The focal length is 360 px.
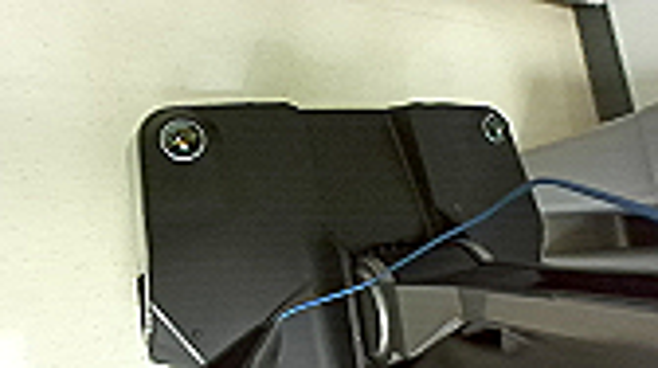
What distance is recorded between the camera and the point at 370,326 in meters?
0.404

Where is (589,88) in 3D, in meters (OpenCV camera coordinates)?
(0.964, -0.356, 1.316)

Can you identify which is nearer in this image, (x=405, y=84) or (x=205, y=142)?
(x=205, y=142)

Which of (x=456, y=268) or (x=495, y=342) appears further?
(x=456, y=268)

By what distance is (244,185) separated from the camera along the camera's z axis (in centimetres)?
47.0

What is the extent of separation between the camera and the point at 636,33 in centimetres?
118.4

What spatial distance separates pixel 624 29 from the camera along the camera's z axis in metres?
1.213

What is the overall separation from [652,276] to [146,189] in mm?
490

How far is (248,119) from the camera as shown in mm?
497

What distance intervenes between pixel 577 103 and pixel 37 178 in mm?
1575

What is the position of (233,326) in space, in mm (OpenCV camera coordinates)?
(-113, 169, 419)

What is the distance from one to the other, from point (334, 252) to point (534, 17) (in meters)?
1.282

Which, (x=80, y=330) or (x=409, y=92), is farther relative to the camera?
(x=409, y=92)

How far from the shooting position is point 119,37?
28.68 inches

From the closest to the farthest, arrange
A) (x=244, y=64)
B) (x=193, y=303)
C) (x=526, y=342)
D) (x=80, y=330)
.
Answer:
(x=526, y=342), (x=193, y=303), (x=80, y=330), (x=244, y=64)

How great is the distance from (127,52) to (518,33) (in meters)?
1.198

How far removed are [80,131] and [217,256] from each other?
45.2 cm

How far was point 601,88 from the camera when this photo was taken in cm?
128.2

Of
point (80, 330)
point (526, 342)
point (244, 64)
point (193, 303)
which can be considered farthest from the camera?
point (244, 64)

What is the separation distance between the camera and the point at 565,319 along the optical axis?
0.771 feet

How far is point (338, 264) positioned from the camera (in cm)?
44.4

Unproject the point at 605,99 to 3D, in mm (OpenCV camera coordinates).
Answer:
(989, -303, 1273)

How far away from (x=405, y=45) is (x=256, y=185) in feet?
2.448
